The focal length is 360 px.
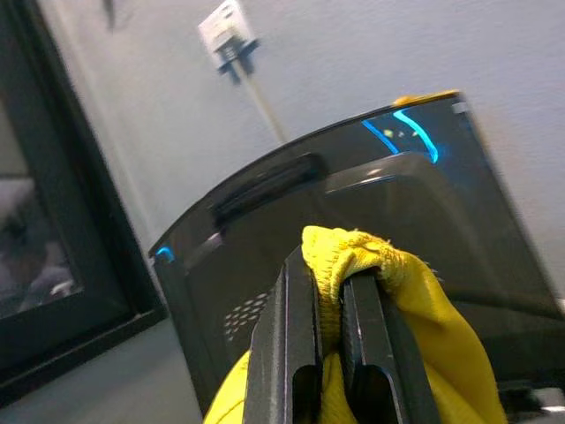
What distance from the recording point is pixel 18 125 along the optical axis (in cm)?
66.5

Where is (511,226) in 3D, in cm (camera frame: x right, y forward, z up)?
(18.8, 29.1, -1.5)

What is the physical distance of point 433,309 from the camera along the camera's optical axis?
9.2 cm

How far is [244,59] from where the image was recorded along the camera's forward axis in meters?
0.578

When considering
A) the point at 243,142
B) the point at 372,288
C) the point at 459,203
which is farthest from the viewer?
the point at 243,142

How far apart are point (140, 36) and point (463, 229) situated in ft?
2.184

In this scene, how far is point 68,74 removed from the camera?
0.775 metres

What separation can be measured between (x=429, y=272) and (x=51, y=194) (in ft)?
2.403

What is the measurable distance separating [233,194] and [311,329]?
0.344 meters

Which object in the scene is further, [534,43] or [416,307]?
[534,43]

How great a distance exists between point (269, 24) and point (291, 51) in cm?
5.8

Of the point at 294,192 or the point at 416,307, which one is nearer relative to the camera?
the point at 416,307

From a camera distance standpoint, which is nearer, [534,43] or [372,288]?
[372,288]

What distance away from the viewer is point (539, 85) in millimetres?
408

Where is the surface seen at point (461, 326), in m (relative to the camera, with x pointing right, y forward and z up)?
(0.049, 0.097, -0.032)

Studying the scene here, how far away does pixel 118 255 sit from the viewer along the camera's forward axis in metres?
0.667

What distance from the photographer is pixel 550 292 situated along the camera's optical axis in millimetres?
281

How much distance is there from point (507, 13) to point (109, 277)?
715 mm

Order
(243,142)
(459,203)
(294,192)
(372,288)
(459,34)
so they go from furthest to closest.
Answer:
(243,142) → (459,34) → (294,192) → (459,203) → (372,288)

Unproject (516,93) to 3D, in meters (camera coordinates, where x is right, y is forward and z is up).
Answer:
(0.277, 0.420, 0.135)

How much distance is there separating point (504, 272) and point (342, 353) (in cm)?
27.9

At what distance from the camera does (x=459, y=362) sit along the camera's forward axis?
0.097 meters

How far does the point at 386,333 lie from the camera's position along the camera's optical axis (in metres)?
0.072
